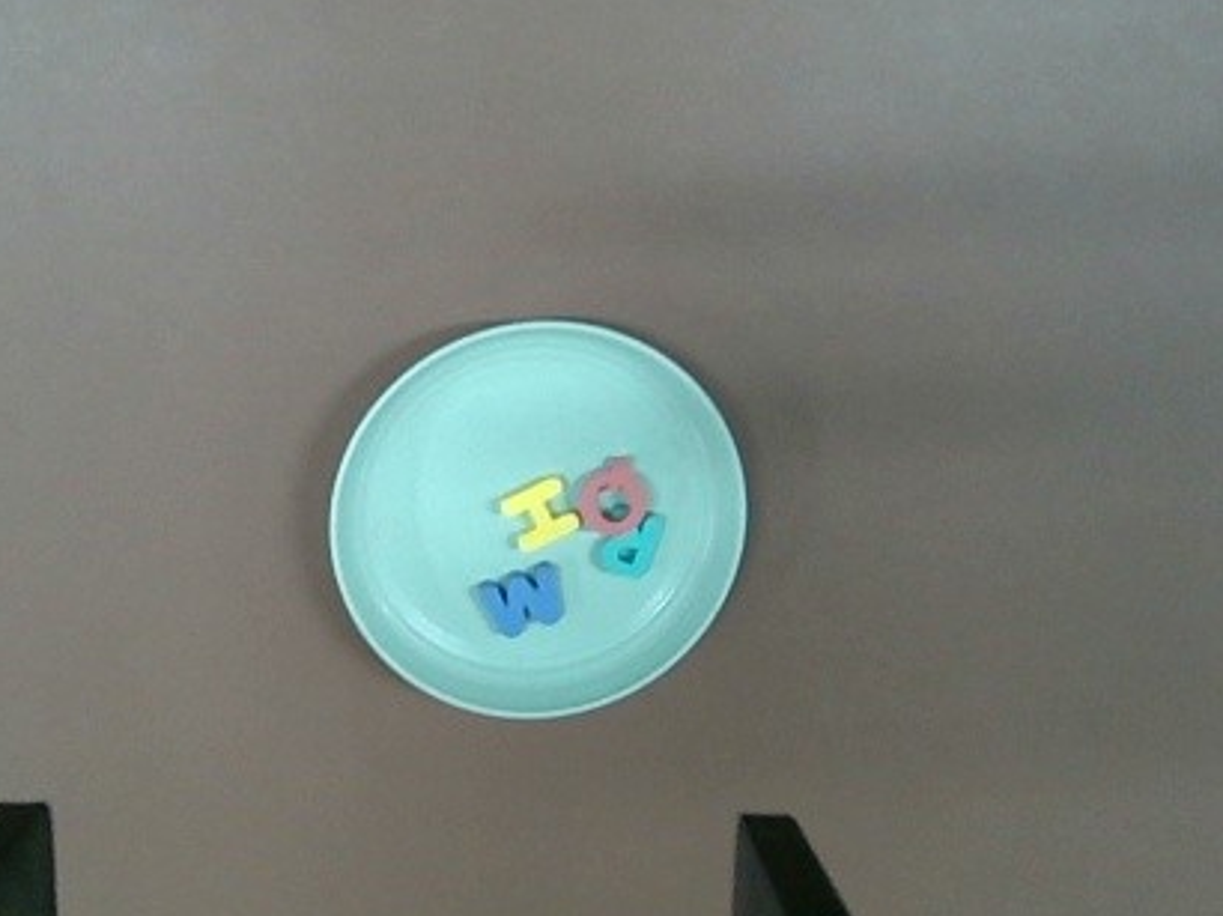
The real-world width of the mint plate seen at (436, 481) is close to 20.1 centimetres.
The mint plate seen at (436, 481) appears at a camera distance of 56.5 centimetres.
